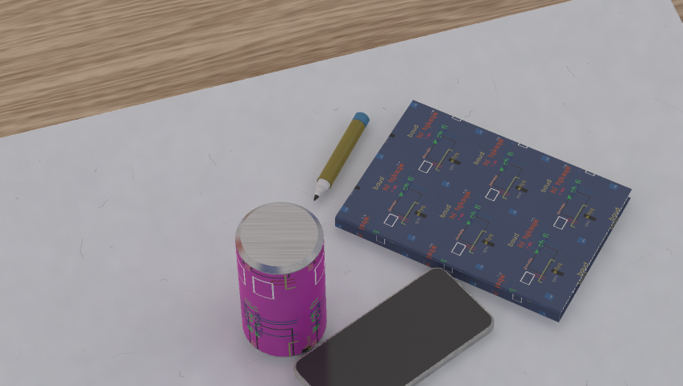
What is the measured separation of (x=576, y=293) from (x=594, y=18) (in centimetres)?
28.7

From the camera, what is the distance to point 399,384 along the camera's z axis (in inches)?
71.95

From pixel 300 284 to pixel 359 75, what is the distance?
0.300 m

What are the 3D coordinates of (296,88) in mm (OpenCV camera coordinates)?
(-38, -89, 2013)

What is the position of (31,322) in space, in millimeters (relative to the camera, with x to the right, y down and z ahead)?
(-244, 102, 1876)

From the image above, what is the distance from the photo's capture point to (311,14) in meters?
3.102

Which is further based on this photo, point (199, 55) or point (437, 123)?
point (199, 55)

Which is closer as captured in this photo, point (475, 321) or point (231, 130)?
point (475, 321)

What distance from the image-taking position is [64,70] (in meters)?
3.053

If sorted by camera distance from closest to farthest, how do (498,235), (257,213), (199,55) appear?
(257,213), (498,235), (199,55)

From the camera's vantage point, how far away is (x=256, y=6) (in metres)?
3.113

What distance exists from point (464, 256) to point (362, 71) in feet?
0.709

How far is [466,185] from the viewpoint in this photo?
76.14 inches

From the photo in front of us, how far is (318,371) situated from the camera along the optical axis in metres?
1.835

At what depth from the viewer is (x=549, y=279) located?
6.161ft

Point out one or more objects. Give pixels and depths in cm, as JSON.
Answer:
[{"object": "phone", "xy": [400, 337], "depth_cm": 185.3}, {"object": "can", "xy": [282, 278], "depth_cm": 176.2}]

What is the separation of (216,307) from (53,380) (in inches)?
5.53

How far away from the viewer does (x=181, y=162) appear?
196.8 cm
